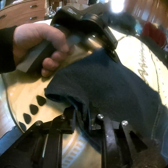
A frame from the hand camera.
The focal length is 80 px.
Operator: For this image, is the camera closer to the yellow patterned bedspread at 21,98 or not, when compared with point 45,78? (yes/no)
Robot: yes
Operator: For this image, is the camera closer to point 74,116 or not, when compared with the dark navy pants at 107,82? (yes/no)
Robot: yes
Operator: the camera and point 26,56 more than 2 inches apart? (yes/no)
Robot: yes
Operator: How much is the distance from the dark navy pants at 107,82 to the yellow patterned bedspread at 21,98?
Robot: 16.7 centimetres
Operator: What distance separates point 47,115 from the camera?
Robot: 11.2 centimetres
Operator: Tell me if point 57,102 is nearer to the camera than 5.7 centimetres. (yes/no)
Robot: no
